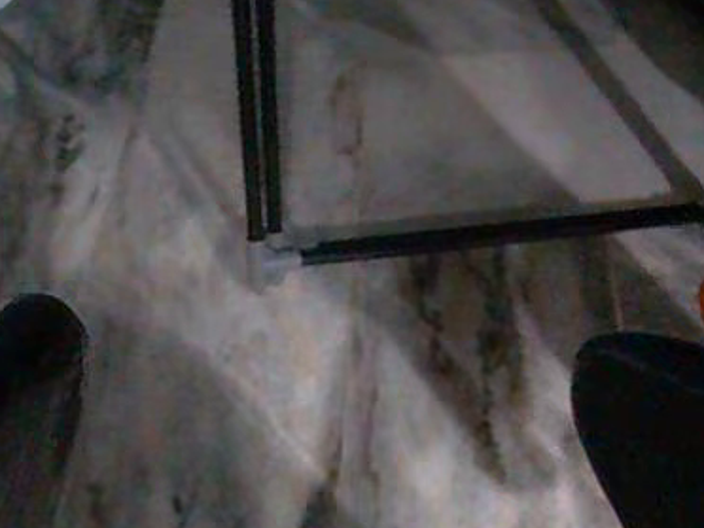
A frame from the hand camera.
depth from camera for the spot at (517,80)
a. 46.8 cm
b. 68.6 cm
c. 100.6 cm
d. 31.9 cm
c. 100.6 cm
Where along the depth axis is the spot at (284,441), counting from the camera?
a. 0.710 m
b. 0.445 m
a. 0.710 m
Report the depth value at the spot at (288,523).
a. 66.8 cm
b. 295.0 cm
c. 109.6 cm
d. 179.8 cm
a. 66.8 cm
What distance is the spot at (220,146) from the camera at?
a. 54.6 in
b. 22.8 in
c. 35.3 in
c. 35.3 in
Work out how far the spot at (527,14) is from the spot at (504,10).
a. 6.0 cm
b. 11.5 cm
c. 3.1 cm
c. 3.1 cm
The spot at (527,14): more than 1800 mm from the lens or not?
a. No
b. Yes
a. No
